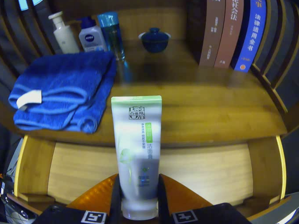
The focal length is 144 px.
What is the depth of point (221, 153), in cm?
27.7
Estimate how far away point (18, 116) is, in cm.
18.9
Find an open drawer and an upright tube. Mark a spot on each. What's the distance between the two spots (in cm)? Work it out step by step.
Open drawer: at (207, 173), depth ~ 25.9 cm
Upright tube: at (137, 146), depth ~ 10.6 cm
Gap in the image plane ~ 18.1 cm
Depth gap = 25.9 - 10.6 = 15.3 cm
Distance = sqrt(gap in the image plane**2 + depth gap**2) = sqrt(18.1**2 + 15.3**2) = 23.7 cm
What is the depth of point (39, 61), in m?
0.222
